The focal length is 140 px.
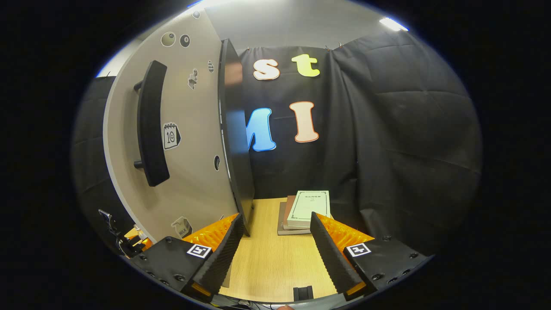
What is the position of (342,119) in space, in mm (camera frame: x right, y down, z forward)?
(433, -286, 787)

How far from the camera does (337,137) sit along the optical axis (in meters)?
0.829

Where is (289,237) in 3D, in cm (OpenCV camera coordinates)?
(5.9, 38.0, 49.6)

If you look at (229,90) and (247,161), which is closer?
(229,90)

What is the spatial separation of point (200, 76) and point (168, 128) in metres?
0.171

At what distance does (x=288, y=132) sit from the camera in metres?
0.845

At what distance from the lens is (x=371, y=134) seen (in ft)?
2.126

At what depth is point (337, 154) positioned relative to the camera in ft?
2.768

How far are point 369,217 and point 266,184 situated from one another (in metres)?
0.727

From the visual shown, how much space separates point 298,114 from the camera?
83.0 centimetres

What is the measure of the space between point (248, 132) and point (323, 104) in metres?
0.543

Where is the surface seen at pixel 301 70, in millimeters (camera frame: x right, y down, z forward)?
(184, -716, 794)

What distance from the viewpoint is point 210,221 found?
0.248m

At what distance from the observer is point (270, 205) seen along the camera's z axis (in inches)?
30.45

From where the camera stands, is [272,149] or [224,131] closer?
[224,131]

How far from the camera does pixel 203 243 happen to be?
0.076 meters

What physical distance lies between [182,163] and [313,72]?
102.7 cm

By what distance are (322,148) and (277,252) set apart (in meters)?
0.723

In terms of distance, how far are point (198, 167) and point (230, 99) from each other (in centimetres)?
30.0

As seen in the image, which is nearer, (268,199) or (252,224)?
(252,224)

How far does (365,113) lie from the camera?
0.653 metres
